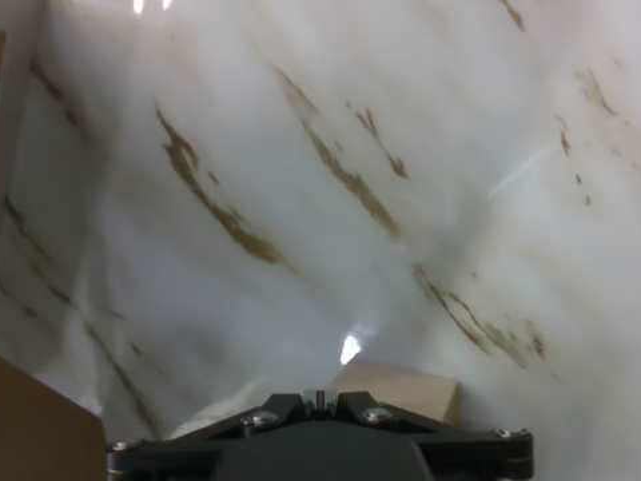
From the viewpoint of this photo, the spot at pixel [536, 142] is 27.1 cm away.
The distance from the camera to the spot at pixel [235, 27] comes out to 31.8 cm.
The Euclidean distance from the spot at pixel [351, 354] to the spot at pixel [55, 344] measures 21.8 cm.
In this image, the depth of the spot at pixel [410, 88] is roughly 28.8 cm.
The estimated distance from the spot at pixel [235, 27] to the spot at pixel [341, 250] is 13.0 cm.
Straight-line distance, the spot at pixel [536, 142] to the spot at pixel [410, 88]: 6.3 cm.
